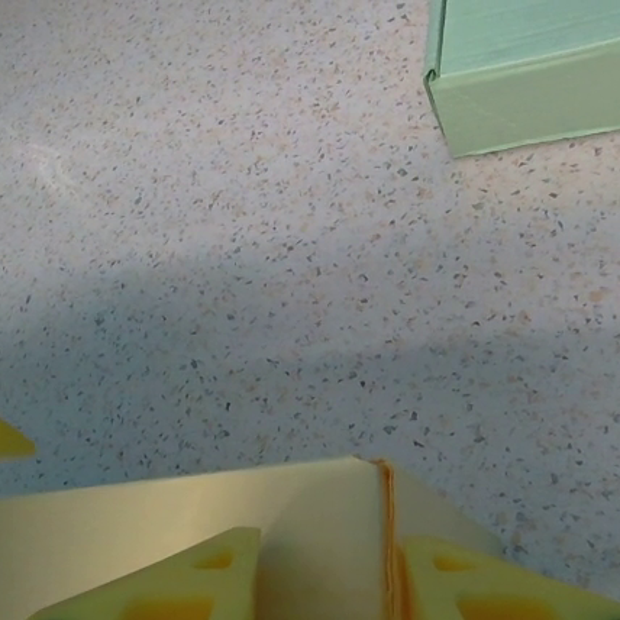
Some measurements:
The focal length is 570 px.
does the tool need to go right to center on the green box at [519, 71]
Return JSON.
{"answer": true}
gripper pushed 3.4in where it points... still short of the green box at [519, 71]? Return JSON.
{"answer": true}
